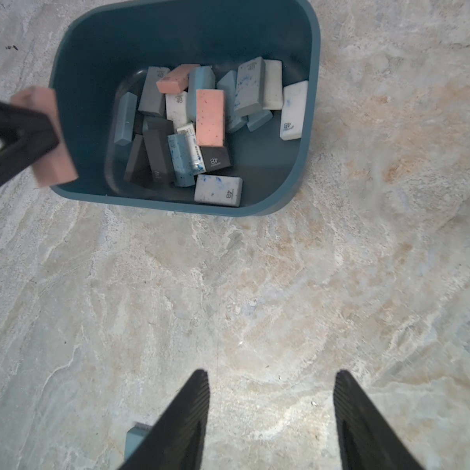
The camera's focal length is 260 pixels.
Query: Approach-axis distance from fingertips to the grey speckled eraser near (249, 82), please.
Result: 19 cm
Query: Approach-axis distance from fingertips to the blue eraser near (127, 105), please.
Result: 22 cm
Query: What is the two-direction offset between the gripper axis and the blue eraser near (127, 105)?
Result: Left 15 cm, then up 8 cm
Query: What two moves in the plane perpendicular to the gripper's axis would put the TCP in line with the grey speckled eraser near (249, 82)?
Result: Left 2 cm, then up 10 cm
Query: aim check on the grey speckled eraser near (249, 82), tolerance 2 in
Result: No
